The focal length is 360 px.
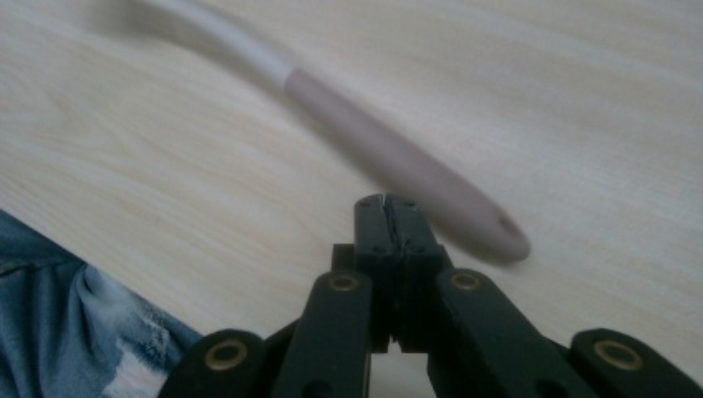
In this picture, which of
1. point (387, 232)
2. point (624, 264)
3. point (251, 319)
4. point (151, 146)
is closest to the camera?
point (387, 232)

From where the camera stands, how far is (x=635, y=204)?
0.153 m

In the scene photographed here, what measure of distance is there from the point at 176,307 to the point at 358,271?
0.150 metres

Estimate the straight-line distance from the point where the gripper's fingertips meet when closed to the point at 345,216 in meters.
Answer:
0.066

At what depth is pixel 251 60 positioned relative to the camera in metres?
0.197

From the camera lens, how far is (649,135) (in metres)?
0.155

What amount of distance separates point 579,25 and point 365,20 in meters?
0.102

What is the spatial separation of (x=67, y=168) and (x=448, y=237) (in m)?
0.221

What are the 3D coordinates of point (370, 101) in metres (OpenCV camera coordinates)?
(0.010, -0.049, 0.182)

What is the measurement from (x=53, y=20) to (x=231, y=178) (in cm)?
16.5

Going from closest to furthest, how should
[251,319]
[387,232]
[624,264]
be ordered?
[387,232] → [624,264] → [251,319]

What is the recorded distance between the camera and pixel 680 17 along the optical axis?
159 mm

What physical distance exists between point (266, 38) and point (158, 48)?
67 millimetres

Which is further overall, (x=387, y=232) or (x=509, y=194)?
(x=509, y=194)

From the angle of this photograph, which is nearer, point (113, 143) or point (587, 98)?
point (587, 98)

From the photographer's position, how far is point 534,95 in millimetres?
167

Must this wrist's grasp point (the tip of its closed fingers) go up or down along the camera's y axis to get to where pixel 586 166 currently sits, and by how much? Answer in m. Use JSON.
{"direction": "up", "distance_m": 0.021}

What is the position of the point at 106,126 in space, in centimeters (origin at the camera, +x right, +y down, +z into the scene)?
(-14.3, -4.2, 21.0)

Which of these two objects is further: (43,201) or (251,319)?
(43,201)

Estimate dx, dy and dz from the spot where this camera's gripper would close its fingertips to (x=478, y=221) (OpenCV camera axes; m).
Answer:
(0.047, 0.003, 0.045)

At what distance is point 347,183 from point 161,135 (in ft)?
0.365

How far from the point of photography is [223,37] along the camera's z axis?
202mm

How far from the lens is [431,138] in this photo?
0.173 meters

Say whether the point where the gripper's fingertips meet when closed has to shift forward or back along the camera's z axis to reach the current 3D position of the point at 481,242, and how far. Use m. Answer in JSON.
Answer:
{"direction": "forward", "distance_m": 0.048}

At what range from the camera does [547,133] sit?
0.537 ft

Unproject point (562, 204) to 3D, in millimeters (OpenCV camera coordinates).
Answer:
(94, 3, 159)

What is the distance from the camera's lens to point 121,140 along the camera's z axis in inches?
8.16
